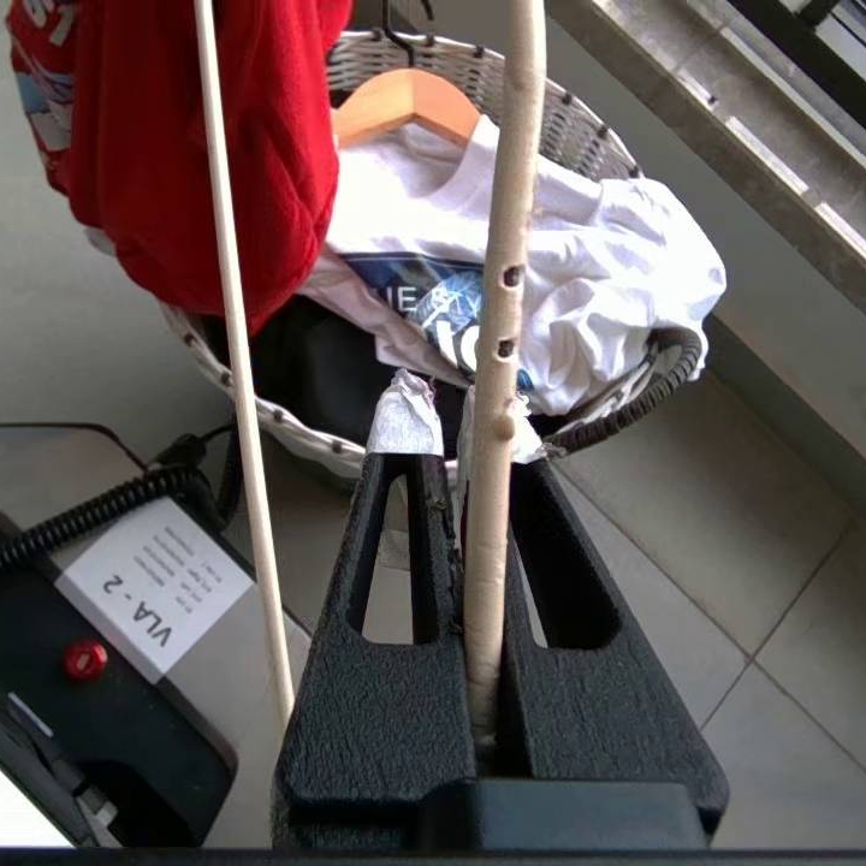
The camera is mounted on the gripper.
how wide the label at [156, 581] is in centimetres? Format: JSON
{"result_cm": 10}
